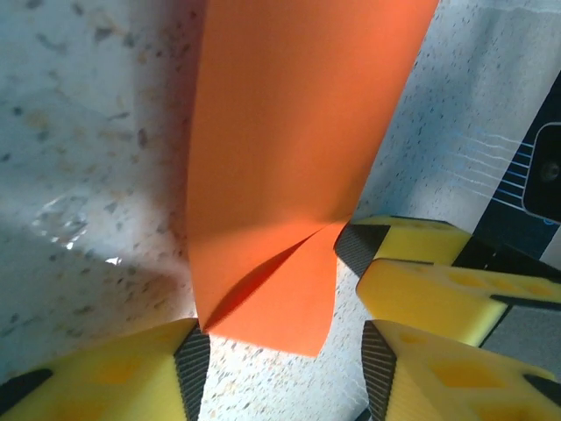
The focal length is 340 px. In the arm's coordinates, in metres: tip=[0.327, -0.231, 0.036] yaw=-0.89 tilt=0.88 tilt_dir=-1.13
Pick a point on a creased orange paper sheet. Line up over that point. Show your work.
Creased orange paper sheet: at (302, 78)
Going straight down, the gripper lands at: (227, 290)
Offset right in the image ≈ 0.032 m
Offset up in the image ≈ 0.057 m
Image right, in the arm's axes = (cos(yaw), sin(yaw)) = (cos(-0.89), sin(-0.89)) = (0.629, -0.777)
Image up, in the arm's axes = (-sin(yaw), cos(yaw)) = (0.777, 0.629)
Move = offset right × image right + offset up × image up = 0.032 × (0.629, -0.777) + 0.057 × (0.777, 0.629) = (0.064, 0.011) m
New position = tip + move = (0.327, -0.231) + (0.064, 0.011) = (0.391, -0.220) m
Length of the move = √(0.064² + 0.011²) = 0.065 m
Lined up to begin with (within 0.02 m)? 0.065 ≥ 0.02, so no
